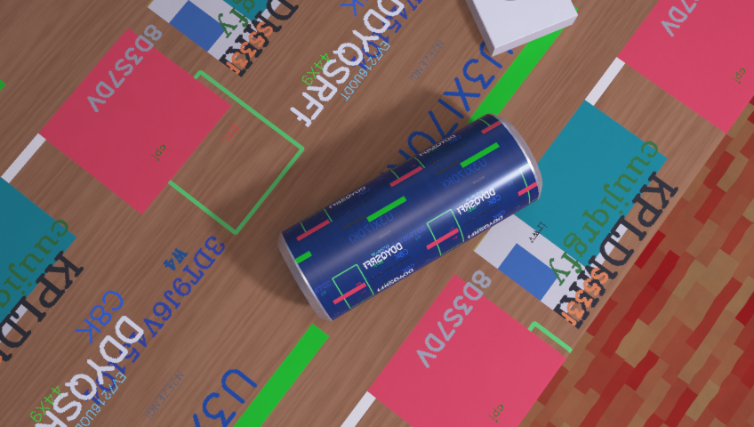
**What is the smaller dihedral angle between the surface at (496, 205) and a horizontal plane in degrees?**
47°

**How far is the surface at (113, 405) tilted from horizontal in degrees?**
0°

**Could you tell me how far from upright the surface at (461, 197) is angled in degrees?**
73°

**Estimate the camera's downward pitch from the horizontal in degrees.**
81°

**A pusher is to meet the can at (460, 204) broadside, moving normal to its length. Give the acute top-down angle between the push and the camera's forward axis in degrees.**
30°

